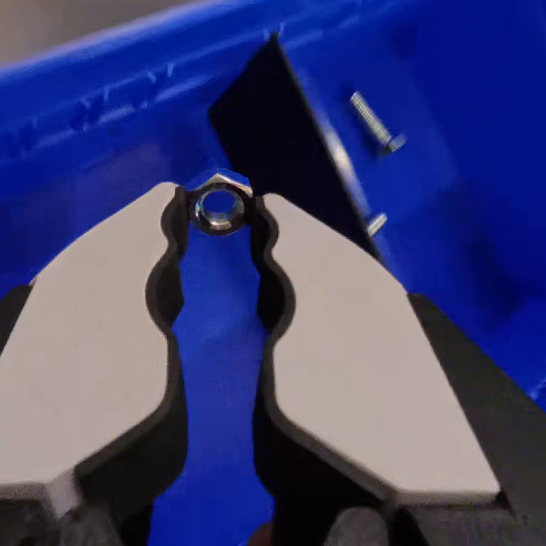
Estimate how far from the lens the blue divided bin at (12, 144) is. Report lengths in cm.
approximately 15.3 cm
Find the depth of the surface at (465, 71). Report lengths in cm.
approximately 28.7 cm
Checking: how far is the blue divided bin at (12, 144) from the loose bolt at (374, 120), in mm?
approximately 189 mm
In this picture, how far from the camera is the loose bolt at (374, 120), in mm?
approximately 282 mm
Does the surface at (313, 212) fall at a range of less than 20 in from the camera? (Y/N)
Y
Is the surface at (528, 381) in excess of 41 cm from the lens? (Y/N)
N
